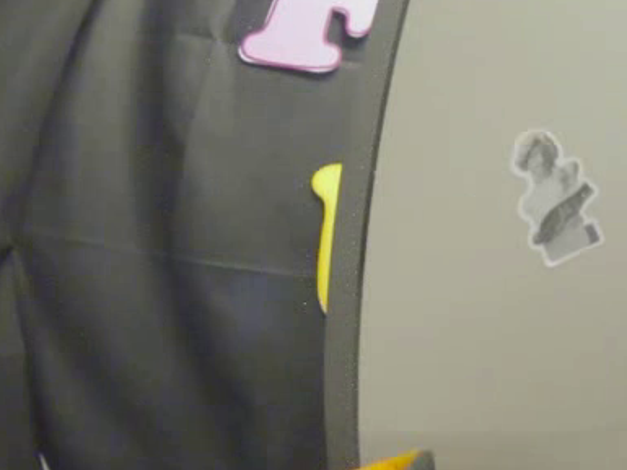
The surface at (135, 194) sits 87 cm from the camera.
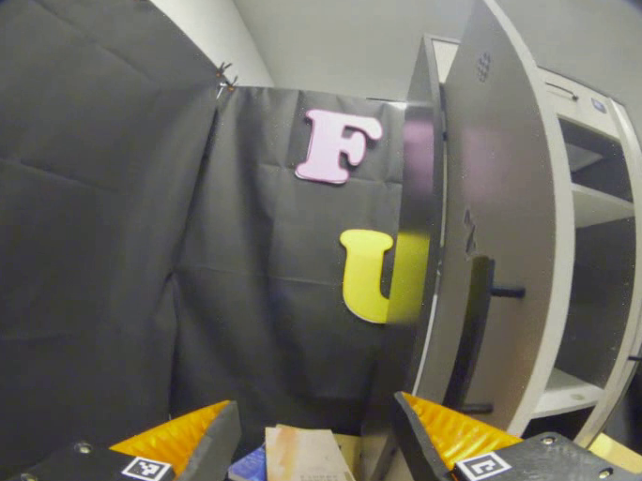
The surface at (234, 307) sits 87 cm from the camera.
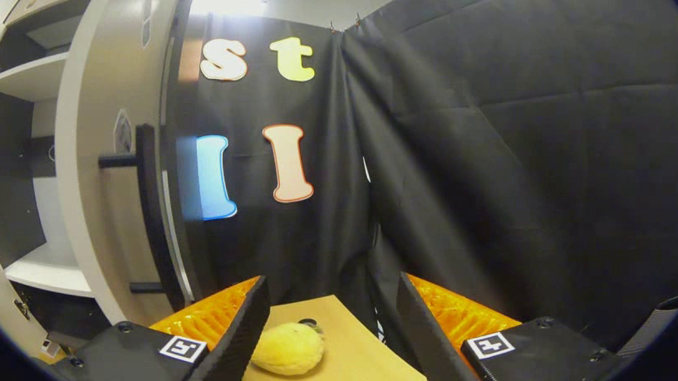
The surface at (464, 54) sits 62 cm from the camera.
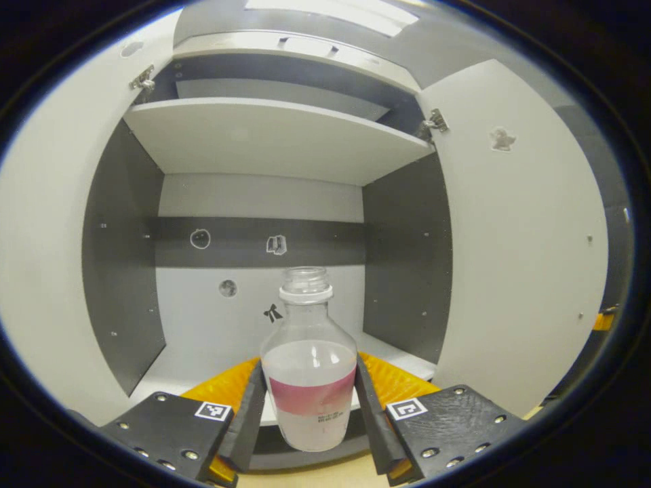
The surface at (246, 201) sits 46 cm from the camera.
